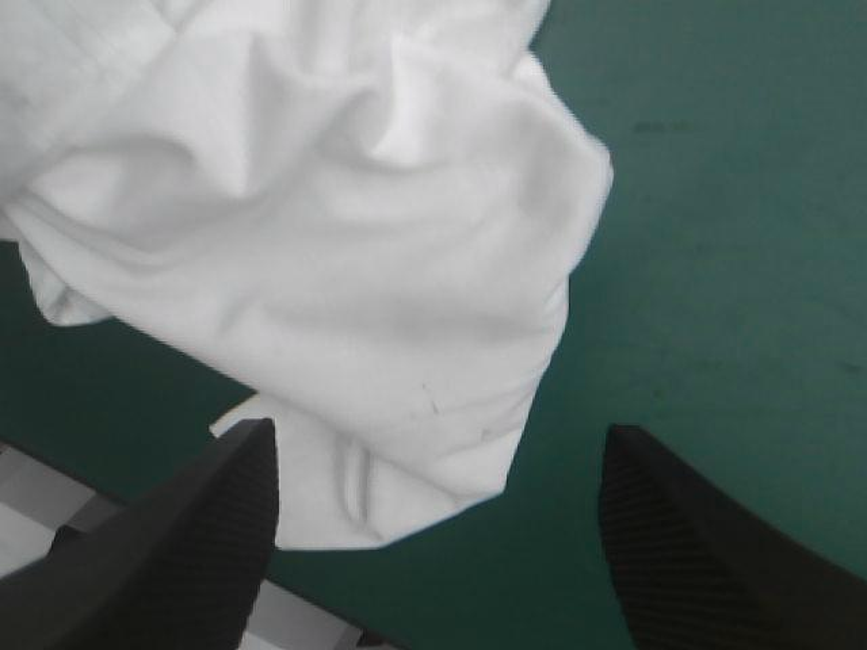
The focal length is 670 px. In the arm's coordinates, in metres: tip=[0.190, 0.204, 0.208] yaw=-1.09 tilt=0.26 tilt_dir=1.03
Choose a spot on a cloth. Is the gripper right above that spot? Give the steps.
Cloth: pixel (335, 197)
Where the gripper would land: (480, 340)
Gap right in the image ≈ -0.050 m
Gap up in the image ≈ 0.050 m
Image right, in the arm's axes = (cos(yaw), sin(yaw)) = (cos(-1.09), sin(-1.09)) = (0.462, -0.887)
Image up, in the arm's axes = (-sin(yaw), cos(yaw)) = (0.887, 0.462)
Move = gap right · image right + gap up · image up = -0.050 · (0.462, -0.887) + 0.050 · (0.887, 0.462) = (0.021, 0.067) m
Goal = tip + move = (0.190, 0.204) + (0.021, 0.067) = (0.211, 0.271) m
Length of the move = √(0.021² + 0.067²) = 0.070 m
Lined up (within 0.02 m)? 0.070 ≥ 0.02, so no
